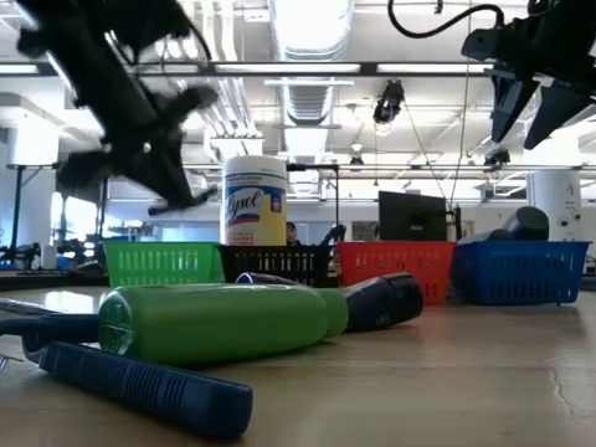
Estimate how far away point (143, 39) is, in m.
0.399
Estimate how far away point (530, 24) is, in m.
0.421
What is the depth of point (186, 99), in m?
0.372
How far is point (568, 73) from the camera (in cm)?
42.9
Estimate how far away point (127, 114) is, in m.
0.392
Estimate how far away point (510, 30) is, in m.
0.438
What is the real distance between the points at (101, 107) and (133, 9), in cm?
9.7
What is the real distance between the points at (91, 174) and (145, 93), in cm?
10.2
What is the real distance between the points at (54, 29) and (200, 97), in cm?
14.7
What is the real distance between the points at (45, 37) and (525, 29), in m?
0.476
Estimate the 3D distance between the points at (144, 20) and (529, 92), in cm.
38.3
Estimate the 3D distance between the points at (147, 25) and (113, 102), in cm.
8.1
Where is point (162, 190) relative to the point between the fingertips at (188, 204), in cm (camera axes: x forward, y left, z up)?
-1.9, 2.2, 1.3
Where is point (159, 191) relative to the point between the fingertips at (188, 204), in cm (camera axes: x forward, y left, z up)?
-1.8, 2.5, 1.2
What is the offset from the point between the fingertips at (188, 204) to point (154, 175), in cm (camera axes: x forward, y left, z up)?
-1.9, 3.0, 2.9
